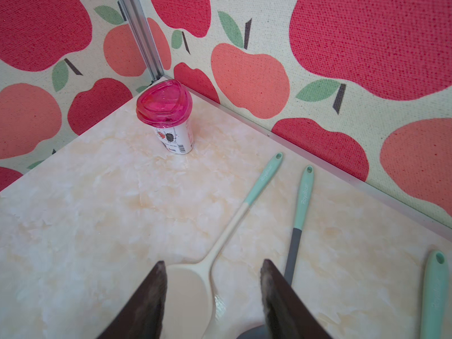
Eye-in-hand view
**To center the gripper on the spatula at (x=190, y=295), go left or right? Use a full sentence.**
To reach the spatula at (x=190, y=295), the hand has to go left.

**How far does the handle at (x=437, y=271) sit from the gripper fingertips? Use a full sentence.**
The distance separating the handle at (x=437, y=271) from the fingertips is 31.4 centimeters.

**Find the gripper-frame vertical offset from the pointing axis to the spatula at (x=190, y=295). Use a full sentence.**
For the arm to point straight at the spatula at (x=190, y=295), its up/down shift in the end effector's frame is 17.7 centimeters down.

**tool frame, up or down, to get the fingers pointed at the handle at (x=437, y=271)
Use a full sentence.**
In the gripper's own frame, pointing straight at the handle at (x=437, y=271) requires the gripper to move down.

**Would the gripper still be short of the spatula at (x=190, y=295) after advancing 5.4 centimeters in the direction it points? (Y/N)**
Y

